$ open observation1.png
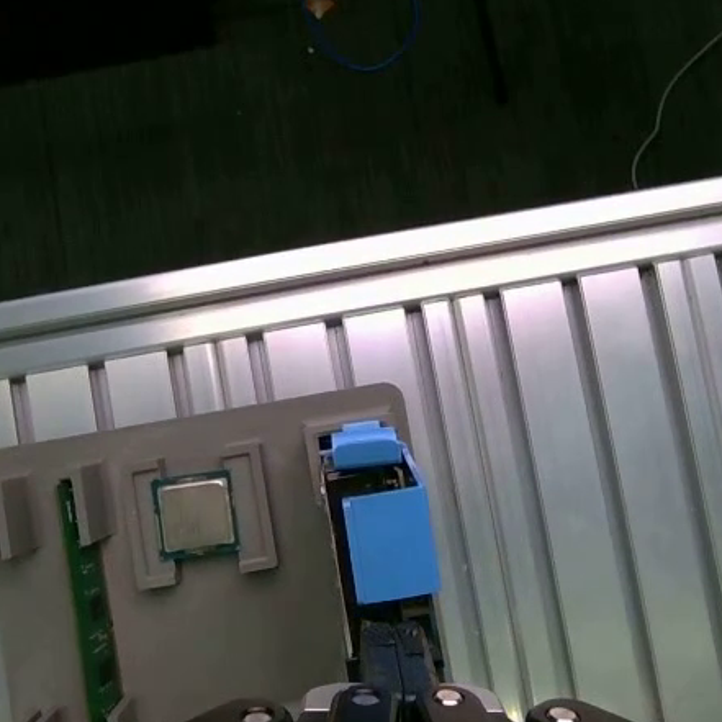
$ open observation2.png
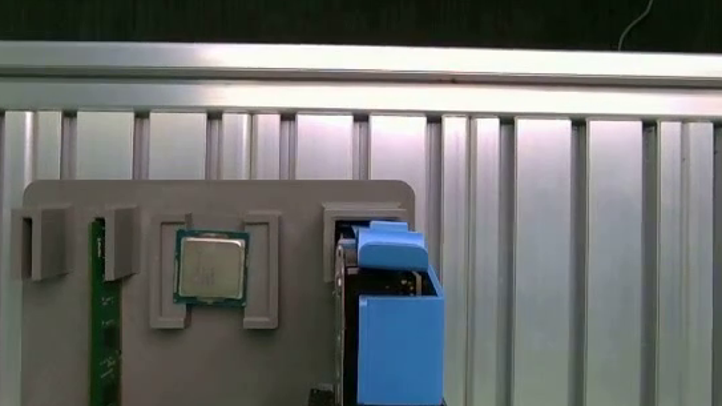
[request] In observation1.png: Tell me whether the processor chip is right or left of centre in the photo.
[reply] left
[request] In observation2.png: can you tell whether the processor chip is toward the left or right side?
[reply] left
